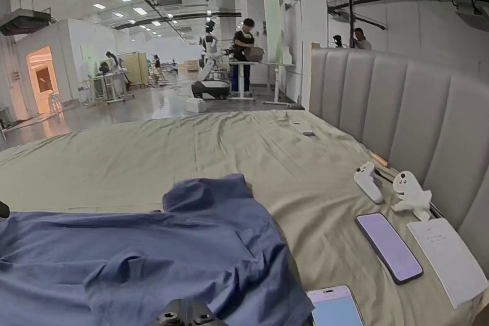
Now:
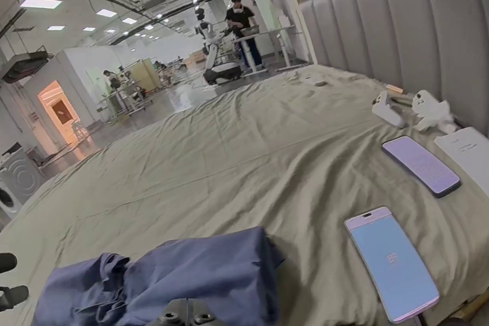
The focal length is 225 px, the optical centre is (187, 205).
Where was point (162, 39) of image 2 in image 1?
[163, 39]
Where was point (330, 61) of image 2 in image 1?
[323, 113]
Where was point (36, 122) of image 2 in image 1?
[15, 82]
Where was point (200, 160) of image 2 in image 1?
[169, 180]
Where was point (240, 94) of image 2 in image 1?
[225, 119]
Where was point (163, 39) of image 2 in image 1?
[165, 39]
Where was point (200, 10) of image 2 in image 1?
[211, 23]
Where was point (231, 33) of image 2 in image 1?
[231, 54]
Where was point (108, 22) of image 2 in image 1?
[120, 5]
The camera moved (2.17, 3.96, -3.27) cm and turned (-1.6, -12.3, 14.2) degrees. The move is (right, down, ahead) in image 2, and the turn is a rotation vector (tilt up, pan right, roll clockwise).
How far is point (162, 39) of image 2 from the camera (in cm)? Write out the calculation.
Same point in image 1: (163, 39)
Lens distortion: too large to triangulate
Depth by eye ≈ 610.6 cm
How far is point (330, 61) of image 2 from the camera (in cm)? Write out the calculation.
Same point in image 1: (323, 113)
Lens distortion: too large to triangulate
Depth by eye ≈ 75.0 cm
